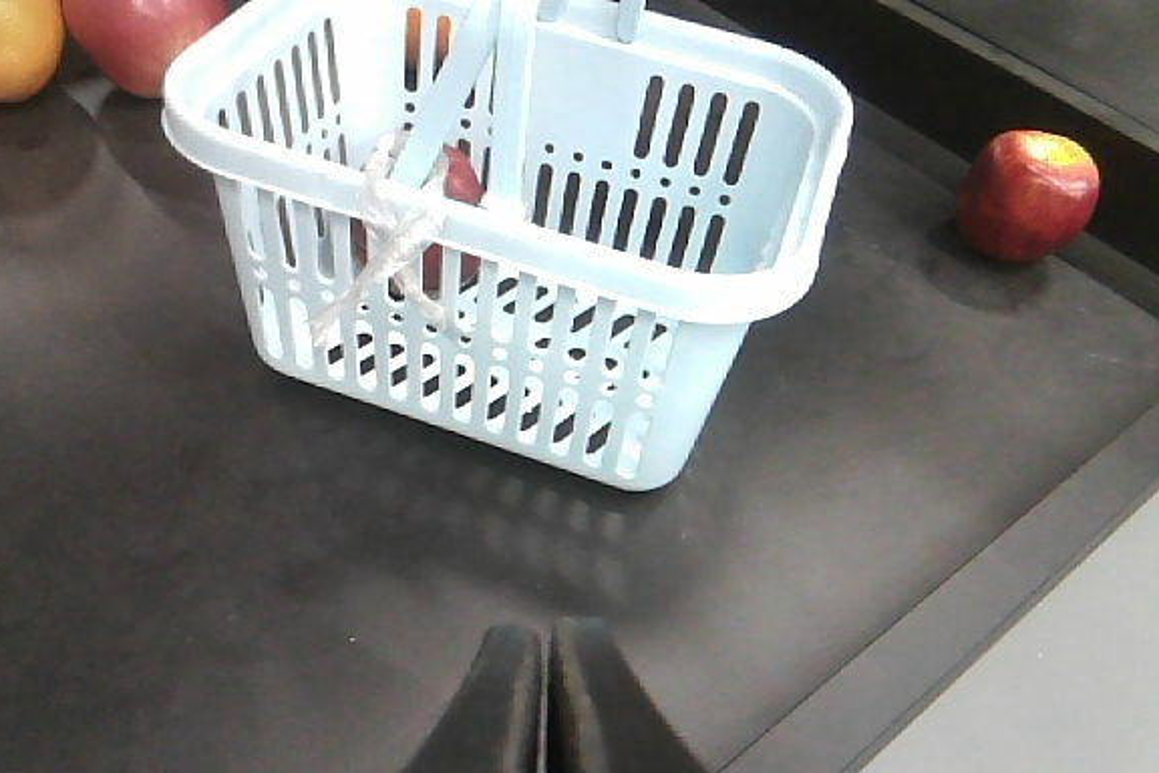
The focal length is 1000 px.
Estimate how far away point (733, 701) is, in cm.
40.7
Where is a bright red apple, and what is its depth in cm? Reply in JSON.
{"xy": [1033, 186], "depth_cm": 58.8}
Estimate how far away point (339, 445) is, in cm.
47.1
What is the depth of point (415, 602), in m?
0.420
